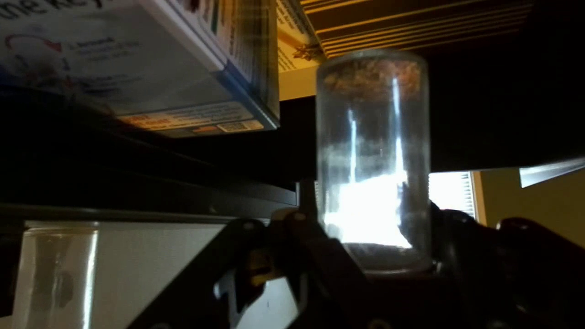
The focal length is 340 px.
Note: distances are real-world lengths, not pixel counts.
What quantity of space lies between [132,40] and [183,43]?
0.053 feet

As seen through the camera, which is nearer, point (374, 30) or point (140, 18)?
point (140, 18)

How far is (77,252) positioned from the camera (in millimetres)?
211

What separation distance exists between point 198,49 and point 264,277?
0.275ft

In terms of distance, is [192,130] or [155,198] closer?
[155,198]

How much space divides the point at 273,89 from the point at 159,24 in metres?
0.096

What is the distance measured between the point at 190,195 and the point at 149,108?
57mm

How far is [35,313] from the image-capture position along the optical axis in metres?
0.203

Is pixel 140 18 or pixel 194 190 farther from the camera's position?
pixel 194 190

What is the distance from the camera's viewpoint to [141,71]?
130 mm

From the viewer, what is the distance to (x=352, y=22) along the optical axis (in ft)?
1.027

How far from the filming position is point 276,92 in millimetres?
201

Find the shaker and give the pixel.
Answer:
(373, 150)

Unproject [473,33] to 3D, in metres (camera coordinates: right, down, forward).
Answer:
(0.175, -0.131, 0.331)

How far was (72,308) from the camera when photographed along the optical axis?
20.3 centimetres

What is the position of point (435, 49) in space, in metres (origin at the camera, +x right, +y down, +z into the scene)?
(0.149, -0.125, 0.358)

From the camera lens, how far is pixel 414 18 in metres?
0.309

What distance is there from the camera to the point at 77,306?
0.205m
